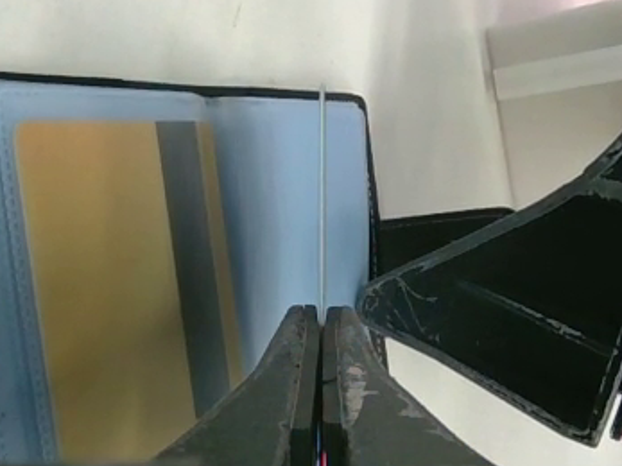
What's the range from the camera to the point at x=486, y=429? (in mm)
The camera is 325 mm from the point at x=486, y=429.
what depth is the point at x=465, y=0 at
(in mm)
Maybe 335 mm.
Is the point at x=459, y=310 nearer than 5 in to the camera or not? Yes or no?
No.
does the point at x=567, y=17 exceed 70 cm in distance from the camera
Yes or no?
No.
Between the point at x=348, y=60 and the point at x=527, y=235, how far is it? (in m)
Looks like 0.090 m.
